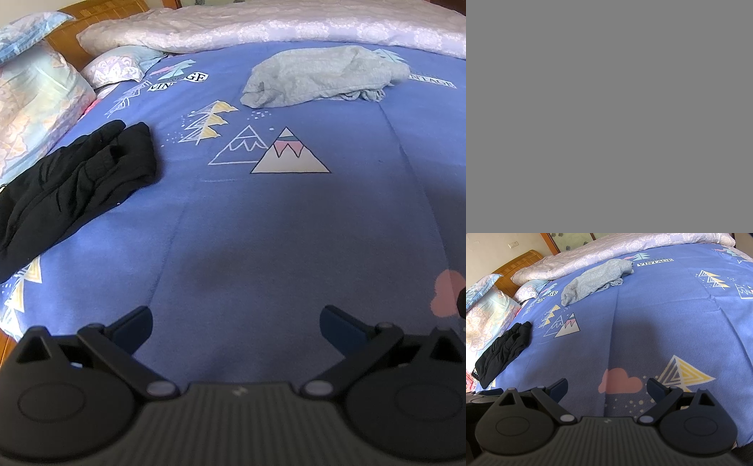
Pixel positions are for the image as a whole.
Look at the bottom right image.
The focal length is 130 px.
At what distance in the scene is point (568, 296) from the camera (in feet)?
1.35

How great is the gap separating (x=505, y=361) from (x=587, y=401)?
356 millimetres

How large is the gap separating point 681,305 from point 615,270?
0.23 metres

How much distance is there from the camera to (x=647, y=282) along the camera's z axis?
0.35m

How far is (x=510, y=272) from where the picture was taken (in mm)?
915

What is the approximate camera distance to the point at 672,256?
1.455ft

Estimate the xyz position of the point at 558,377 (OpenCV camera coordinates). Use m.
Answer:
(-0.092, 0.057, 0.239)

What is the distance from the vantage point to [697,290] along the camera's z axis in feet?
0.83

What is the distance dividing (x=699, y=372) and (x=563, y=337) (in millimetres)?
297

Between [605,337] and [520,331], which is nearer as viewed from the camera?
[605,337]

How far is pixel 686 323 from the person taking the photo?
206mm

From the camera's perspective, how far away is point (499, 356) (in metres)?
0.34

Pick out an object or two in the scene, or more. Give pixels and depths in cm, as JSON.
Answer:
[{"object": "wooden headboard", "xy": [516, 265], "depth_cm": 98.3}]

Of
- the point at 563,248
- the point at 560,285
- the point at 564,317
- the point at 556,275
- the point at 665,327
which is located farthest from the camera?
the point at 563,248

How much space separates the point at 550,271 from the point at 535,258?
822mm

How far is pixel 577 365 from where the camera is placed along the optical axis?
0.24 meters

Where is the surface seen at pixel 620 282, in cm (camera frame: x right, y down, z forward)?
(4.4, -20.6, 39.2)

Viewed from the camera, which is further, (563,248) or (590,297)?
(563,248)
